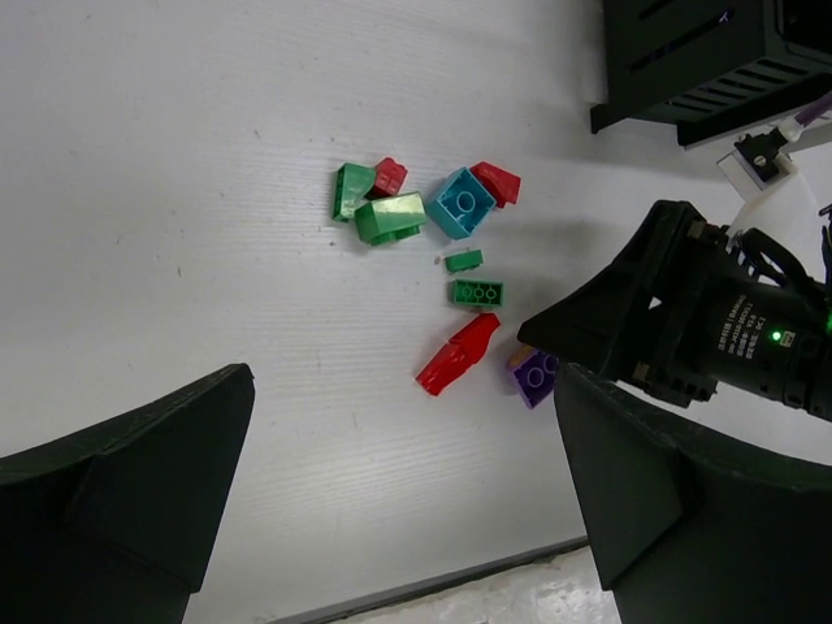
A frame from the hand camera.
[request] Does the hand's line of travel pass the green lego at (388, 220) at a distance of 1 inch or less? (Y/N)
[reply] N.
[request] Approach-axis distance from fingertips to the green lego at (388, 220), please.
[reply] Roughly 14.2 centimeters.
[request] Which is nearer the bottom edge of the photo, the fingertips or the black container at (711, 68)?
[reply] The fingertips.
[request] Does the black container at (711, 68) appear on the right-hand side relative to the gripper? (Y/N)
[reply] Y.
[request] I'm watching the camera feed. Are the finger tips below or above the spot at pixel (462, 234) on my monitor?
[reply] Below.
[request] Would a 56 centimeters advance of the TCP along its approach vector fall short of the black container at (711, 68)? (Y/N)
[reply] N.
